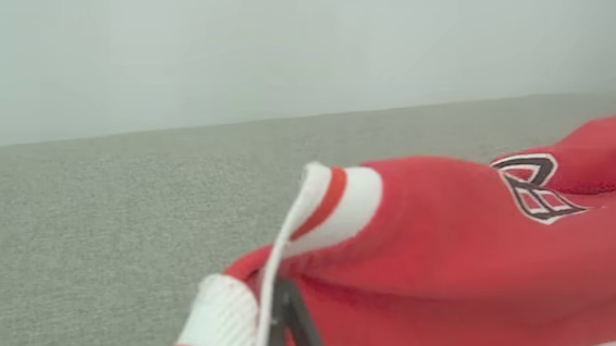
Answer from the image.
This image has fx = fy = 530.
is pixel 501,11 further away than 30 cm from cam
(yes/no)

Yes

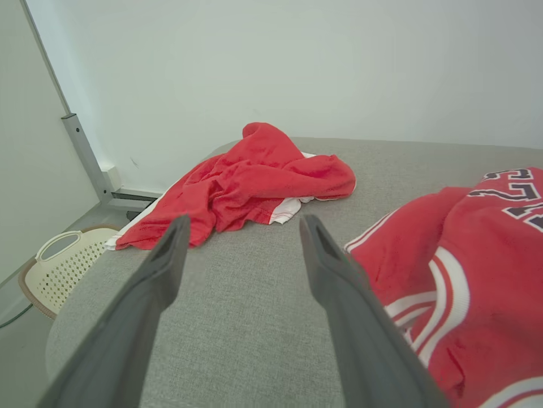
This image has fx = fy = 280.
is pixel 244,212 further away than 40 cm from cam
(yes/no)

No

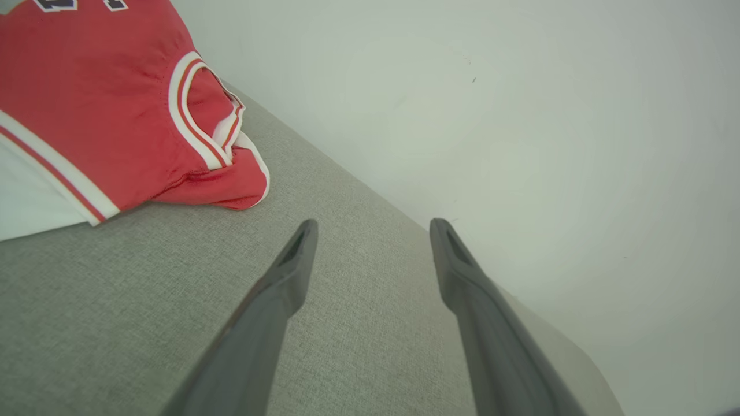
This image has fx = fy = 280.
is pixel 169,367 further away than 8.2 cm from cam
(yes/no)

Yes

